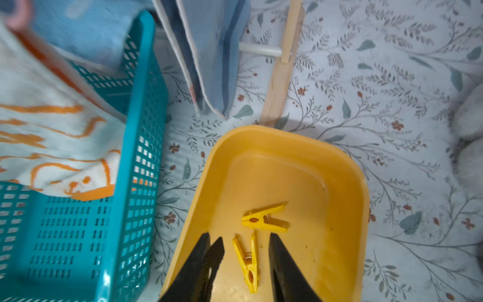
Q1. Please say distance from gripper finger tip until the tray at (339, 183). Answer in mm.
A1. 159 mm

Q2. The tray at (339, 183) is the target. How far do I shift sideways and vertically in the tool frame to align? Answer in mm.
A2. right 117 mm, then down 37 mm

